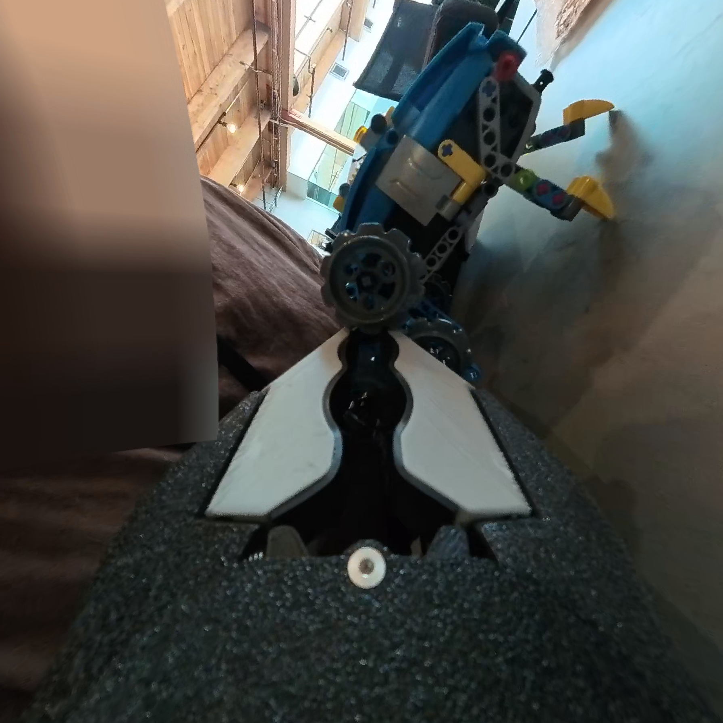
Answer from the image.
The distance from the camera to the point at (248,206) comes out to 38 cm.
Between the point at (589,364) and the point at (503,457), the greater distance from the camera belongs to the point at (589,364).
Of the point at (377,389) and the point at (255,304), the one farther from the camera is the point at (255,304).
